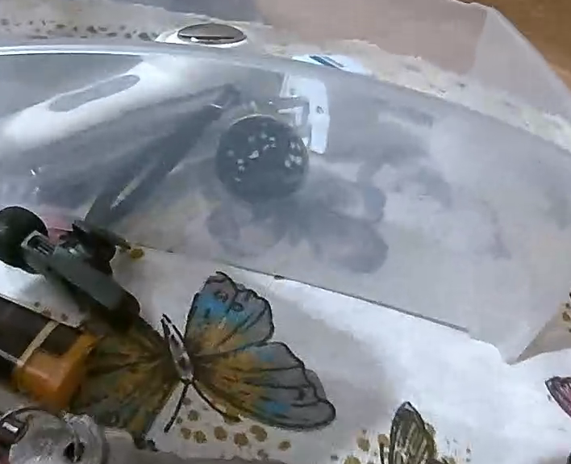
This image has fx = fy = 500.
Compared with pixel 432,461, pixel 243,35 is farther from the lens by 4.1 inches.
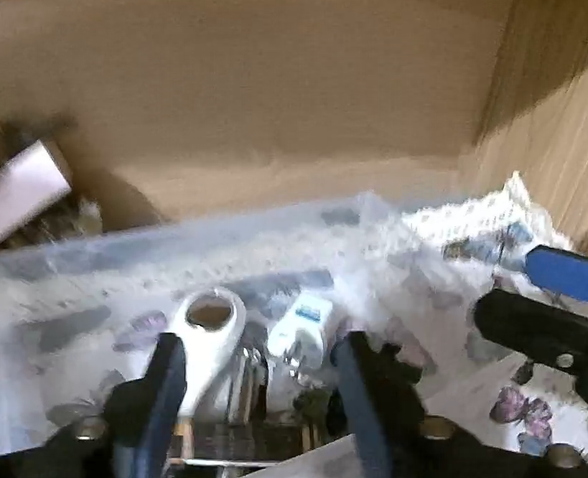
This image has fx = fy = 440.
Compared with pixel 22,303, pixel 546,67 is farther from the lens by 5.3 inches.
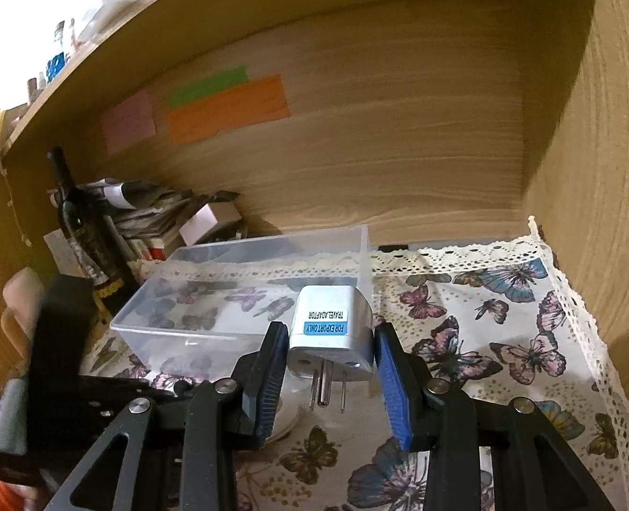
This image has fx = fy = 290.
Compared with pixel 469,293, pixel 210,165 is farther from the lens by 5.7 inches.
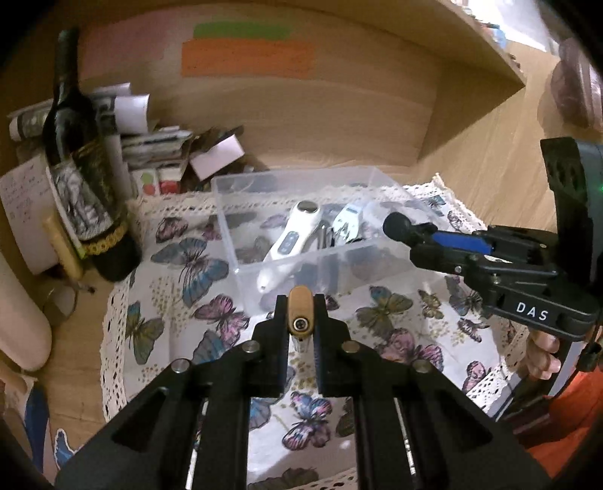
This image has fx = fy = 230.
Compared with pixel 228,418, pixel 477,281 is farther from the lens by 2.2 inches.
